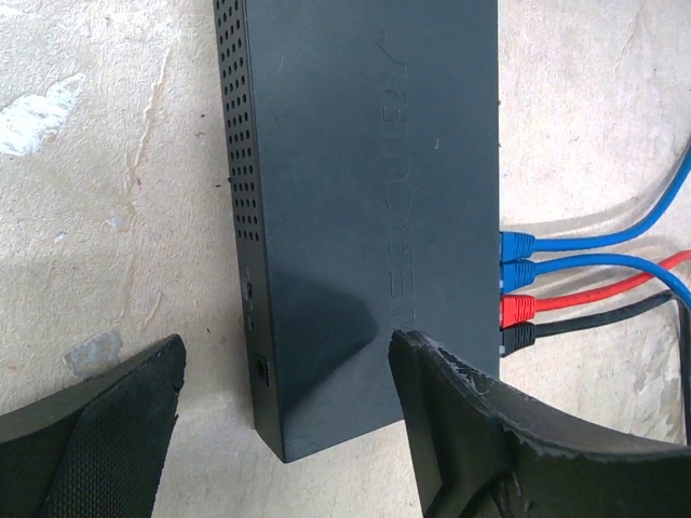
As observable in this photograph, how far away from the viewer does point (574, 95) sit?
24.2cm

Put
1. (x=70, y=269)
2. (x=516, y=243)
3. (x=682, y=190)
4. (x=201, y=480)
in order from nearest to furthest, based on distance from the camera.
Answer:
(x=70, y=269) < (x=201, y=480) < (x=516, y=243) < (x=682, y=190)

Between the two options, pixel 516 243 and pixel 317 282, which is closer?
pixel 317 282

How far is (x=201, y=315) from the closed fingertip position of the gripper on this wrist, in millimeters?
33

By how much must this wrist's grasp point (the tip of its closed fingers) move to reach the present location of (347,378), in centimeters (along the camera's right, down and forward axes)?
(1.6, 1.4, 0.7)

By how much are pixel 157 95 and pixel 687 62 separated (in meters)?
0.322

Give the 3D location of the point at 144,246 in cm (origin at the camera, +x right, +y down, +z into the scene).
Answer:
(-6.2, -0.4, 13.8)

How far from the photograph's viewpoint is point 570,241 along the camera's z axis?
226 millimetres

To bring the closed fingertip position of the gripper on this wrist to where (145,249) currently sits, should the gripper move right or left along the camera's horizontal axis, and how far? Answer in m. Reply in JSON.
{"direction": "left", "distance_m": 0.046}

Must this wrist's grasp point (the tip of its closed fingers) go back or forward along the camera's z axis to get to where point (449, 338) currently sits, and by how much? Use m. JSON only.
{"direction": "forward", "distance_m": 0.030}

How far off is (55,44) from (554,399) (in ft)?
0.911

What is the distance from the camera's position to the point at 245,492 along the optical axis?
0.167 meters

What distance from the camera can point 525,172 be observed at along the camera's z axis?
229 mm

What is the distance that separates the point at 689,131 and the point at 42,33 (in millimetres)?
359

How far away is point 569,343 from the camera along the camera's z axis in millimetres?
265

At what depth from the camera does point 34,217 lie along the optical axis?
0.122 metres

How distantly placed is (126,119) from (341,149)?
0.064 meters

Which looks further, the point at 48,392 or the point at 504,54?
the point at 504,54

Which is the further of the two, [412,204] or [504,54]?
[504,54]

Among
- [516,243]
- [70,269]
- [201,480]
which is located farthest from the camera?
[516,243]

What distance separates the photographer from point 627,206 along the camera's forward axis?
0.281 meters

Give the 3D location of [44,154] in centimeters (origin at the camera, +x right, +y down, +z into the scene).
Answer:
(-8.2, -2.9, 12.2)

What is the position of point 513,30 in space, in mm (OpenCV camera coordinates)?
(76, -103, 213)

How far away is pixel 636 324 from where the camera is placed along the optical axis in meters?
0.302

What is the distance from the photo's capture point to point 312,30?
0.134 metres

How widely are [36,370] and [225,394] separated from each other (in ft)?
0.191
